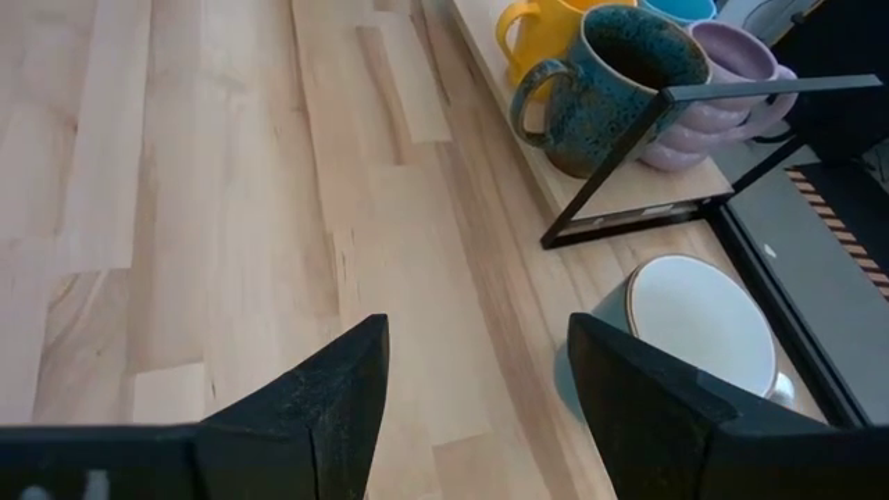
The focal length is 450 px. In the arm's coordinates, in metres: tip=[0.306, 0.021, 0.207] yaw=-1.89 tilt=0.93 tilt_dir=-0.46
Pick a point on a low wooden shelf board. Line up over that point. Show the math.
Low wooden shelf board: pixel (641, 188)
Going straight down, the gripper lands at: (390, 457)
Gap right in the picture ≈ 0.210 m
Gap up in the picture ≈ 0.226 m
Picture right, in the arm's axes = (cos(yaw), sin(yaw)) = (cos(-1.89), sin(-1.89)) = (-0.314, -0.949)
Picture up, in the arm's axes = (-sin(yaw), cos(yaw)) = (0.949, -0.314)
Move = gap right * picture right + gap up * picture up = 0.210 * (-0.314, -0.949) + 0.226 * (0.949, -0.314) = (0.149, -0.270) m
Target = tip + move = (0.306, 0.021) + (0.149, -0.270) = (0.455, -0.249) m
Distance to move = sqrt(0.149^2 + (-0.270)^2) = 0.308 m
Lined up to begin with (within 0.02 m)? 0.308 >= 0.02, so no
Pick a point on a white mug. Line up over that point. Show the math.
White mug: pixel (681, 306)
Going straight down, the gripper lands at: (390, 457)
Gap right in the picture ≈ 0.155 m
Gap up in the picture ≈ 0.071 m
Picture right, in the arm's axes = (cos(yaw), sin(yaw)) = (cos(-1.89), sin(-1.89)) = (-0.314, -0.949)
Picture up, in the arm's axes = (-sin(yaw), cos(yaw)) = (0.949, -0.314)
Move = gap right * picture right + gap up * picture up = 0.155 * (-0.314, -0.949) + 0.071 * (0.949, -0.314) = (0.019, -0.169) m
Target = tip + move = (0.306, 0.021) + (0.019, -0.169) = (0.325, -0.148) m
Distance to move = sqrt(0.019^2 + (-0.169)^2) = 0.170 m
Lined up to begin with (within 0.02 m)? 0.170 >= 0.02, so no
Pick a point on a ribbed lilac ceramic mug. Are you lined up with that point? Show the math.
Ribbed lilac ceramic mug: pixel (711, 125)
Going straight down, the gripper lands at: (390, 457)
Gap right in the picture ≈ 0.239 m
Gap up in the picture ≈ 0.244 m
Picture right, in the arm's axes = (cos(yaw), sin(yaw)) = (cos(-1.89), sin(-1.89)) = (-0.314, -0.949)
Picture up, in the arm's axes = (-sin(yaw), cos(yaw)) = (0.949, -0.314)
Move = gap right * picture right + gap up * picture up = 0.239 * (-0.314, -0.949) + 0.244 * (0.949, -0.314) = (0.157, -0.303) m
Target = tip + move = (0.306, 0.021) + (0.157, -0.303) = (0.463, -0.282) m
Distance to move = sqrt(0.157^2 + (-0.303)^2) = 0.341 m
Lined up (within 0.02 m)? 0.341 >= 0.02, so no
